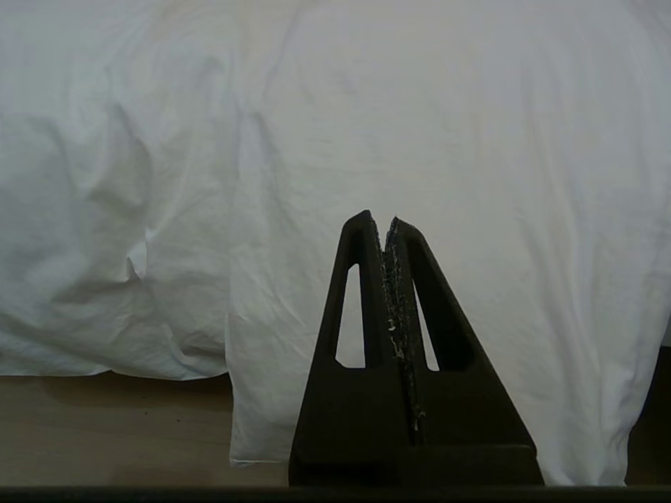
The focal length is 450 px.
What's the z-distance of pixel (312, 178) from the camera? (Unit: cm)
About 36.0cm

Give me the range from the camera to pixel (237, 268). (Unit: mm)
About 388mm

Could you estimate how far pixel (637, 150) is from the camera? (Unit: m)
About 0.351m

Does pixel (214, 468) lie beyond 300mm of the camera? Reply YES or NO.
YES

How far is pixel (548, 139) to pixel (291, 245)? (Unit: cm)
About 21.8cm

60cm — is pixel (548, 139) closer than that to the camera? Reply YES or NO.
YES

